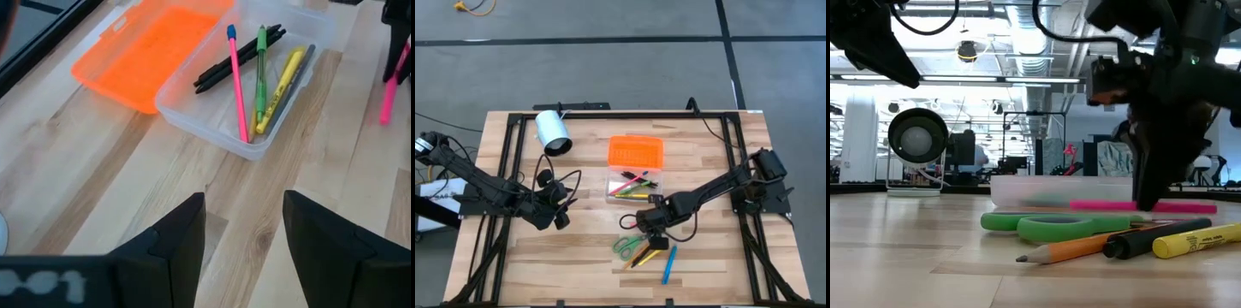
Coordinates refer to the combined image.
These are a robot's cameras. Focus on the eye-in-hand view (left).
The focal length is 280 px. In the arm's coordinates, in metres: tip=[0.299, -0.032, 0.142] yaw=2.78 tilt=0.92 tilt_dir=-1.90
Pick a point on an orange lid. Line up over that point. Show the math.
Orange lid: at (152, 51)
Where the gripper would land: (242, 274)
Error right in the image ~ -0.114 m
Error up in the image ~ 0.289 m
Image right, in the arm's axes = (cos(yaw), sin(yaw)) = (cos(2.78), sin(2.78)) = (-0.935, 0.354)
Image up, in the arm's axes = (-sin(yaw), cos(yaw)) = (-0.354, -0.935)
Move = error right * image right + error up * image up = -0.114 * (-0.935, 0.354) + 0.289 * (-0.354, -0.935) = (0.004, -0.311) m
Target = tip + move = (0.299, -0.032) + (0.004, -0.311) = (0.303, -0.343) m
Length of the move = sqrt(0.004**2 + (-0.311)**2) = 0.311 m
Lined up before moving (within 0.02 m)? 0.311 >= 0.02, so no
